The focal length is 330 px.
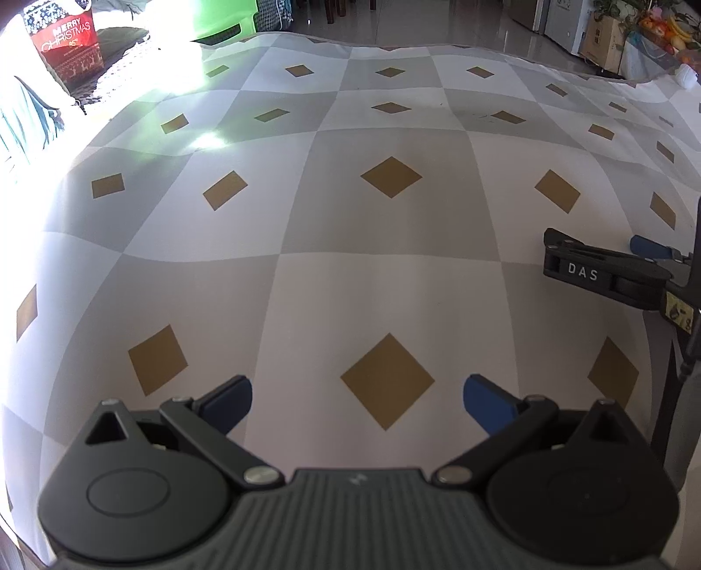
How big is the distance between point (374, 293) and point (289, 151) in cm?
20.7

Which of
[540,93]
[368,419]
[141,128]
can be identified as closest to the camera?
[368,419]

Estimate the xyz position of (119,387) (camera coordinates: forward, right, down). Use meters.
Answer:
(0.192, -0.179, 0.063)

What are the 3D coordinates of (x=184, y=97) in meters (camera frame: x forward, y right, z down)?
(0.449, -0.317, -0.376)

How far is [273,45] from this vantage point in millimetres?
520

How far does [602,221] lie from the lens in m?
0.249

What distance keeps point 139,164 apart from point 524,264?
463 millimetres

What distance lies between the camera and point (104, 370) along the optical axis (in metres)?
0.193

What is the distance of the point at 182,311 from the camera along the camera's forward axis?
235 millimetres

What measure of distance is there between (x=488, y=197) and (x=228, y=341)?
24.9 cm

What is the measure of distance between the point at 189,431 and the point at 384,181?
264 mm

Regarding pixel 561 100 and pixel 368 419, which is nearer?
pixel 368 419

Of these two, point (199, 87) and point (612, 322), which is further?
point (199, 87)

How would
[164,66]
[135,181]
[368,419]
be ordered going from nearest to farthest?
[368,419] → [135,181] → [164,66]

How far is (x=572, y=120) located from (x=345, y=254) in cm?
46.3

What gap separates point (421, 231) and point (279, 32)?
685 millimetres

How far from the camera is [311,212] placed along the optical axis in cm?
27.1

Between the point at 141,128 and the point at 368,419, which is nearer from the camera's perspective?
the point at 368,419

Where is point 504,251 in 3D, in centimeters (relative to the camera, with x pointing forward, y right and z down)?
(23.9, 11.6, -4.1)

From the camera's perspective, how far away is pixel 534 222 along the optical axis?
0.253 m

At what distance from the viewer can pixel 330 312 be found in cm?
22.1

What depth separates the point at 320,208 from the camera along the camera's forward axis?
0.893 ft

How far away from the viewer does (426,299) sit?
0.221 meters
